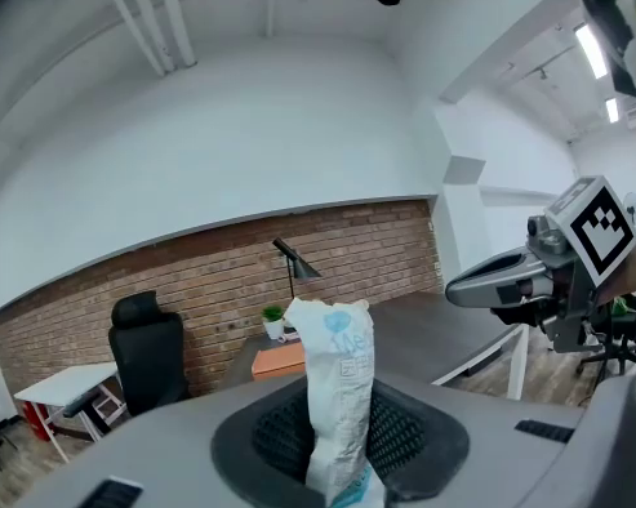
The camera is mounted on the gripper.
The surface at (517, 217) and the surface at (321, 206) are 230 centimetres apart.
The surface at (337, 139) and the surface at (359, 114) are 31 centimetres apart.
The surface at (382, 201) and the surface at (454, 145) are 67 centimetres apart.
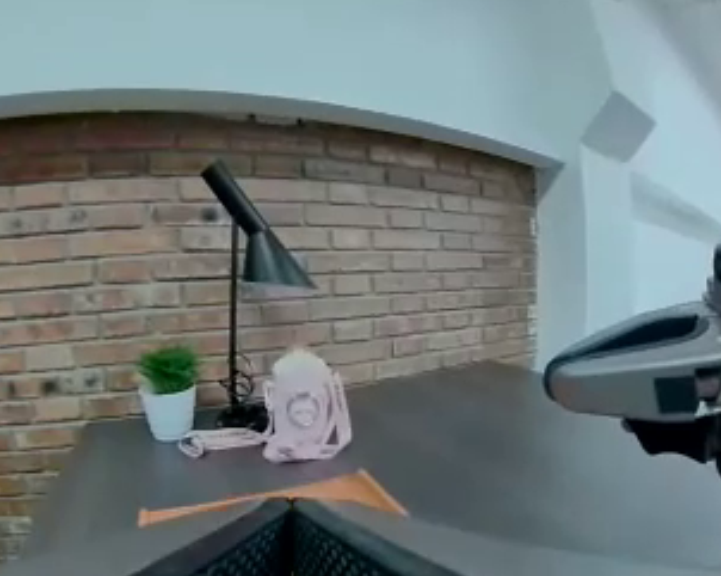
The surface at (182, 488) and the surface at (485, 235) are 112 centimetres apart.
The surface at (44, 421) and the surface at (335, 17) are 117 centimetres apart.
The surface at (151, 82) and the surface at (108, 309) are 48 centimetres apart.
